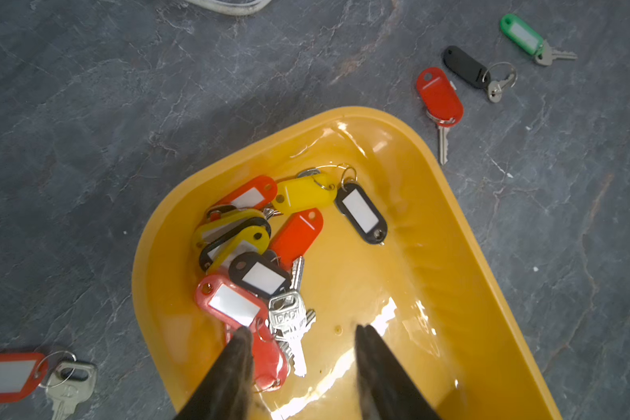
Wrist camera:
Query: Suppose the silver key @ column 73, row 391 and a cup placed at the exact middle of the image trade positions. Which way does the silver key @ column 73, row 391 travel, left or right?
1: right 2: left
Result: 1: right
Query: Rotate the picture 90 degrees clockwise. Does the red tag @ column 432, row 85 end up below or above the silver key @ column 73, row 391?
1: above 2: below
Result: 2: below
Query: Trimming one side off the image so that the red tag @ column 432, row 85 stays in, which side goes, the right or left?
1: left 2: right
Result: 1: left
